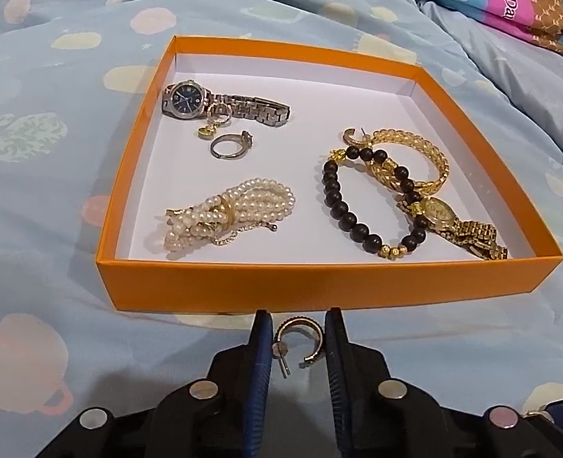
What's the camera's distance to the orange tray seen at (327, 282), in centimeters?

I'd say 12.8 cm.

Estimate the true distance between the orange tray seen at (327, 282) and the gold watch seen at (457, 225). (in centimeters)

Looks like 9.9 cm.

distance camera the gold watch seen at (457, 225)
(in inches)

It's 7.2 in away.

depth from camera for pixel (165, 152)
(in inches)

Pixel (165, 152) sits about 7.5 in away.

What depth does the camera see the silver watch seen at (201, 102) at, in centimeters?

The silver watch seen at (201, 102) sits about 21.1 cm away.

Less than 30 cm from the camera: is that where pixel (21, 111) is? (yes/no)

yes

